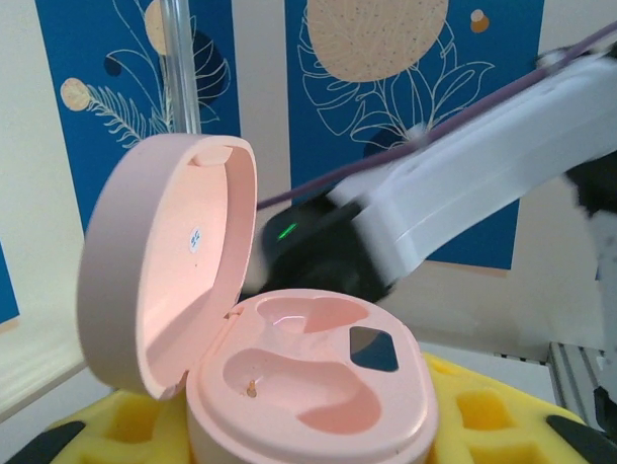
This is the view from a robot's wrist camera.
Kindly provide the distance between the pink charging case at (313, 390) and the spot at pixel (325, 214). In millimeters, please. 158 mm
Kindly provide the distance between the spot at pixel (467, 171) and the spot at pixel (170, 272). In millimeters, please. 191 mm
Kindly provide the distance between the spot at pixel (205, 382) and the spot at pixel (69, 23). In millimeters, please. 734 mm
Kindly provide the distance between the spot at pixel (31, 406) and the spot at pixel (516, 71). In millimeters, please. 879 mm
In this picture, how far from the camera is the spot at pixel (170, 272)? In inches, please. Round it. 3 in
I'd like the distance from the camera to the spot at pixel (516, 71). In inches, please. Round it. 24 in
